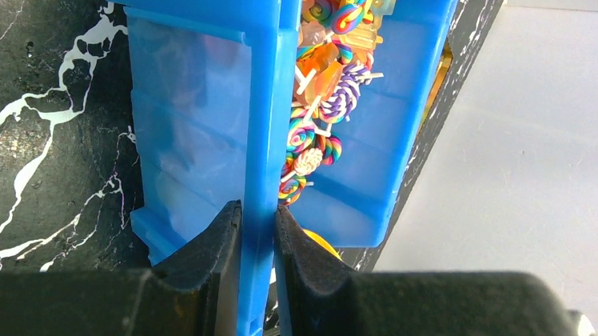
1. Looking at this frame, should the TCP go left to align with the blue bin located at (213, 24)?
yes
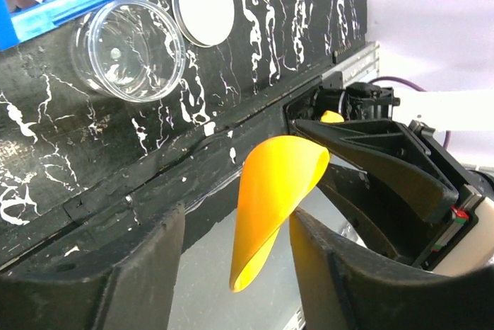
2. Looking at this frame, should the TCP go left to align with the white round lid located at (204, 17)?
yes
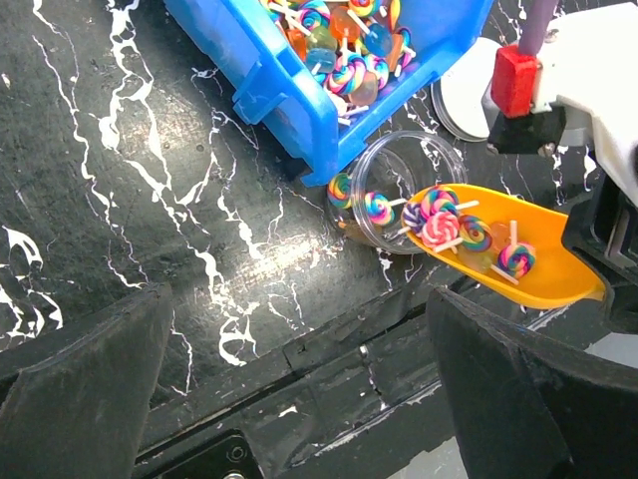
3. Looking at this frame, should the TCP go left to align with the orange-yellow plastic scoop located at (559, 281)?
no
